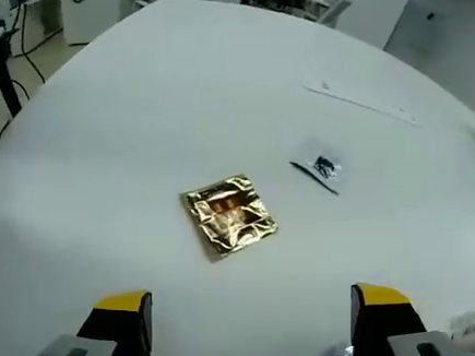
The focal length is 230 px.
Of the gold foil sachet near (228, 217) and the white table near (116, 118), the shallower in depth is the gold foil sachet.
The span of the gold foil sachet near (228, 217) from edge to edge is 2.4 inches.
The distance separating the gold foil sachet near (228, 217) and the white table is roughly 7.0 inches.
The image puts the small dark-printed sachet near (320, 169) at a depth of 9.5 inches.
